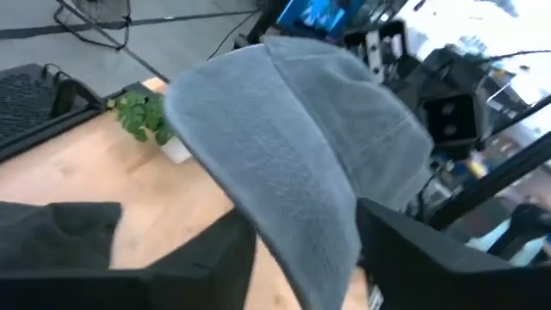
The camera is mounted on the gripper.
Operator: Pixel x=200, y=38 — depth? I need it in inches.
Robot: ~148.6 in
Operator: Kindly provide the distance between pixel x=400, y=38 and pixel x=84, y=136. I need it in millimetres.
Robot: ~512 mm
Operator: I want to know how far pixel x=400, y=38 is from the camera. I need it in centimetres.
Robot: ~25.3 cm
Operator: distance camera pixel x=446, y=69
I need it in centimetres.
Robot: ~28.4 cm
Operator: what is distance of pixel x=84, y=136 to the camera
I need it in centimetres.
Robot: ~48.4 cm
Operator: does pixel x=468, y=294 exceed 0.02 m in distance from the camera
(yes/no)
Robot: yes
